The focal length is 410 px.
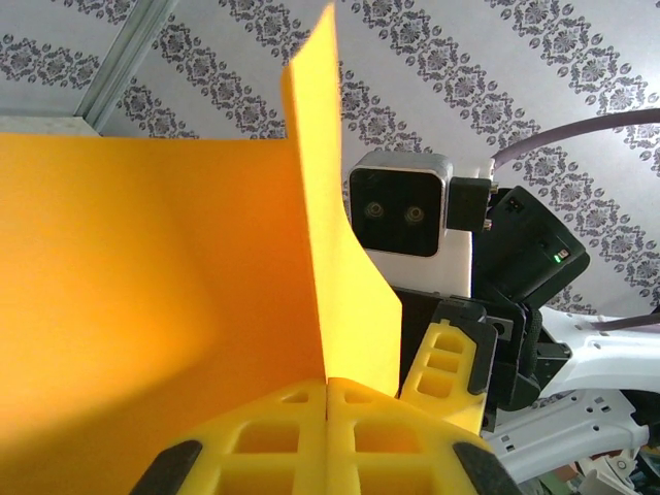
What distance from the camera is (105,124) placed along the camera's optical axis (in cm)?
77.8

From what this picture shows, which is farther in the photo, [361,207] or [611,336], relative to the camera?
[611,336]

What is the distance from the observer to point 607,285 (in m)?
0.69

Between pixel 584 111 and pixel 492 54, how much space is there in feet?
0.55

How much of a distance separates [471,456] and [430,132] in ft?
2.19

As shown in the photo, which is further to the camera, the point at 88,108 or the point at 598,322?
the point at 88,108

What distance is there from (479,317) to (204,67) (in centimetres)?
70.1

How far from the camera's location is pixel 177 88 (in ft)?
2.40

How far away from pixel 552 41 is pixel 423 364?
65.2 centimetres

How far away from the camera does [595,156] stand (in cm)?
63.5

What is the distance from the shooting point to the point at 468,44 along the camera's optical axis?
622 mm

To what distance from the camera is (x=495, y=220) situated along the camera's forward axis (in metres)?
0.25

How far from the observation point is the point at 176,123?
748 mm

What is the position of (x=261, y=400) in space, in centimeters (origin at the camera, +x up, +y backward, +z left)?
(-2.9, -8.0, 1.2)

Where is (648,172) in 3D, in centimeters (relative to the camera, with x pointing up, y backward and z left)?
(12.2, -62.7, -50.9)

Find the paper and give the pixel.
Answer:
[155,289]

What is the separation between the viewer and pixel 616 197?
25.41 inches

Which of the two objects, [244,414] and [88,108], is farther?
[88,108]
